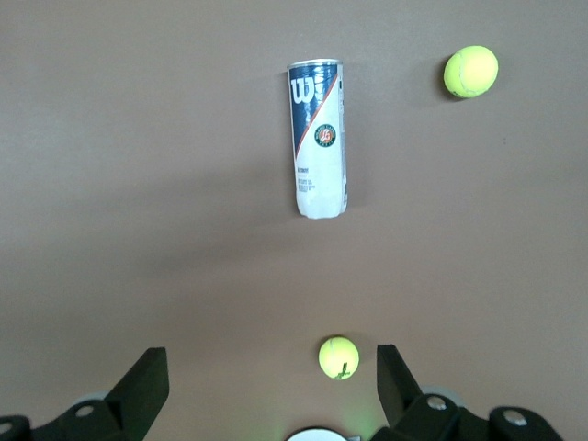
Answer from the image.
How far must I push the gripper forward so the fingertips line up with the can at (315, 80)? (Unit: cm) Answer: 31.6 cm
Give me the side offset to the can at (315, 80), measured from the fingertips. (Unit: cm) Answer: Right by 3.9 cm
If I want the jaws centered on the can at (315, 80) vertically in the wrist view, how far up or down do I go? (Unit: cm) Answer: Up by 20.6 cm
